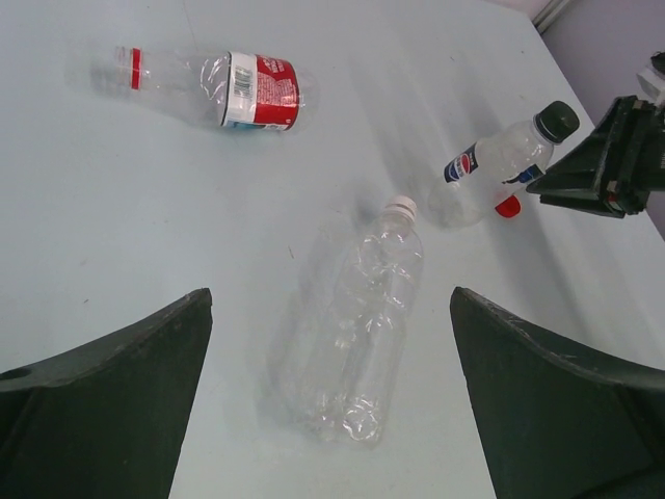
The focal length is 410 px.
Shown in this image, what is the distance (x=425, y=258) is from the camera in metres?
0.403

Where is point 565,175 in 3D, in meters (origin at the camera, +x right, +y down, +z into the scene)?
(0.240, -0.081, 0.421)

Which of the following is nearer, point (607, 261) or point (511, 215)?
point (511, 215)

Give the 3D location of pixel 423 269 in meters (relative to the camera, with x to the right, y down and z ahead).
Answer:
(0.085, 0.017, 0.395)

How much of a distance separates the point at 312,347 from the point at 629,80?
76.5 centimetres

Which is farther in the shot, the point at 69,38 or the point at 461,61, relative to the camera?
the point at 461,61

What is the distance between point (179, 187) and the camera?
0.325 metres

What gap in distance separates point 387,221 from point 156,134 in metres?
0.208

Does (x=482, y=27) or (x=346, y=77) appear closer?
(x=346, y=77)

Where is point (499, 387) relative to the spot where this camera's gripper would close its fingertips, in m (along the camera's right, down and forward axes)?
(0.045, 0.018, -0.043)

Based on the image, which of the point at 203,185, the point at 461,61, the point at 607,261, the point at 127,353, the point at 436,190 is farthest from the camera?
the point at 461,61

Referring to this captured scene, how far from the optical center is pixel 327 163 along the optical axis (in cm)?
40.3

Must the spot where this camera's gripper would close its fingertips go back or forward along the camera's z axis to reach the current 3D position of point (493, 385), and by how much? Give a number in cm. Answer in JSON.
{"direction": "back", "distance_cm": 3.9}

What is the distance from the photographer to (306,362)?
0.309 meters

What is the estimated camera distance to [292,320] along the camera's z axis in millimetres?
319

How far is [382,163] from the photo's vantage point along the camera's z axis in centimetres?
43.5

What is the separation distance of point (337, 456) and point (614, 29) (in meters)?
0.858

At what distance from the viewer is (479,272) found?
1.399 ft

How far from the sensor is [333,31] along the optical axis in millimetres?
499

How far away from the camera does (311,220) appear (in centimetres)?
36.6

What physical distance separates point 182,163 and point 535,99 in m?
0.572

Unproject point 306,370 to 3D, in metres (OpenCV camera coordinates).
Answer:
(-0.023, 0.089, 0.307)

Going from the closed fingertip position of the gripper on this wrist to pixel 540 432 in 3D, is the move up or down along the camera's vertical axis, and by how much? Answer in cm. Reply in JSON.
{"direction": "down", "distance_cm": 2.1}

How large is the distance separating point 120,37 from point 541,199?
0.468m

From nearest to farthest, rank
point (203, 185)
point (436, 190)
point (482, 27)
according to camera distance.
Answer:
point (203, 185) → point (436, 190) → point (482, 27)

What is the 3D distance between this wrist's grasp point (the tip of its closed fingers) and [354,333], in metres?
0.194

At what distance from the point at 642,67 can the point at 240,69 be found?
0.722 m
